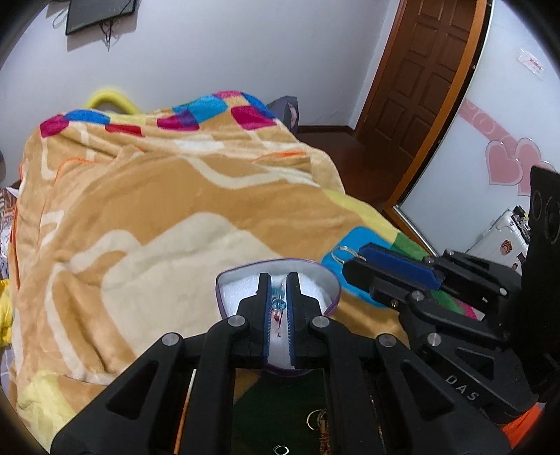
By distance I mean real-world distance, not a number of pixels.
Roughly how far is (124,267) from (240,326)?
6.52 inches

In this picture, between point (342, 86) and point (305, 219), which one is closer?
point (305, 219)

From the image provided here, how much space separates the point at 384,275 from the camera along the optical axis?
4.15 inches

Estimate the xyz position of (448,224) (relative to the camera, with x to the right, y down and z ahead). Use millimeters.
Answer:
(887, -6, 879)

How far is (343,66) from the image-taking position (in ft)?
4.46

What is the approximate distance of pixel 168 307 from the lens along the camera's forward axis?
0.16 meters

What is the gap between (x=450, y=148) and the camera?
755mm

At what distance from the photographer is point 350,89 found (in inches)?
63.02

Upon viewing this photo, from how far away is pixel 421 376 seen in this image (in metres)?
0.04

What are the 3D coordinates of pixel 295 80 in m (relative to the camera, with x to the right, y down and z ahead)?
(0.110, -1.060, 1.308)

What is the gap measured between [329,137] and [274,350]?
2.00m

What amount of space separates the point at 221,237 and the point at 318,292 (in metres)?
0.12

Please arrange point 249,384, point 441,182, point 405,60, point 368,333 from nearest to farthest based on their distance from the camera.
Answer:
1. point 249,384
2. point 368,333
3. point 441,182
4. point 405,60

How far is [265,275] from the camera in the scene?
0.12 meters

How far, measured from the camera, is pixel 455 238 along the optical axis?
851mm

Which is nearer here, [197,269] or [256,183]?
[197,269]

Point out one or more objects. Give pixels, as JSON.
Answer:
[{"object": "beaded cord", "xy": [278, 303]}, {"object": "box", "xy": [315, 292]}]

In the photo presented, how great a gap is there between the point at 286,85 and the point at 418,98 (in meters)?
1.05
